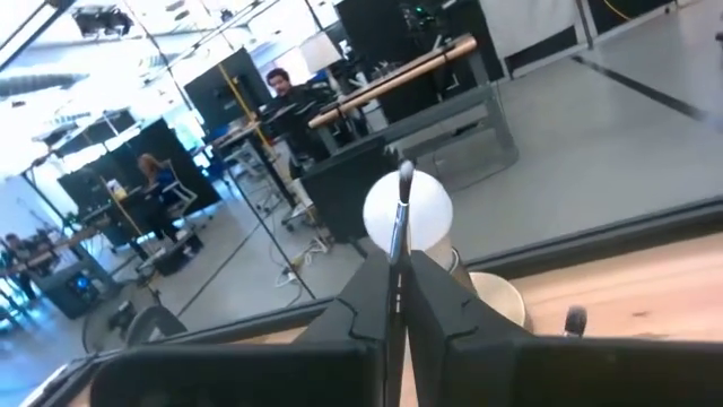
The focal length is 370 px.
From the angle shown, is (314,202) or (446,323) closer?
(446,323)

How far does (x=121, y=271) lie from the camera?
3.962 metres

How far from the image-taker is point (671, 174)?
163.5 centimetres

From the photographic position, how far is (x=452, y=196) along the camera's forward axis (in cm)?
244.3

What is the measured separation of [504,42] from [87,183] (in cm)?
476.8

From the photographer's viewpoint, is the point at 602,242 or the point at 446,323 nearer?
the point at 446,323

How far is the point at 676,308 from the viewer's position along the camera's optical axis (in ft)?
0.808

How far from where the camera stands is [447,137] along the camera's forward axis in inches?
111.01

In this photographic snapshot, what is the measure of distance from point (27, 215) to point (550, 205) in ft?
16.279

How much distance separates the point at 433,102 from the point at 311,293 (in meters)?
1.596

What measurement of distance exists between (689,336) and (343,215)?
2.215m

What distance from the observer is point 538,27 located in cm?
386.8

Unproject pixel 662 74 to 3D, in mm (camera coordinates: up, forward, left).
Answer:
(931, 2584, -2162)

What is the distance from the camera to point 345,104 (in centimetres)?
253.8

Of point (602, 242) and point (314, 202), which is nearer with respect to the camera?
point (602, 242)

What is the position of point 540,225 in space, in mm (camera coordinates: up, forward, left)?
(-98, 1753, -873)

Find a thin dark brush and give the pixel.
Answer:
(398, 215)

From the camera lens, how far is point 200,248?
4.117m
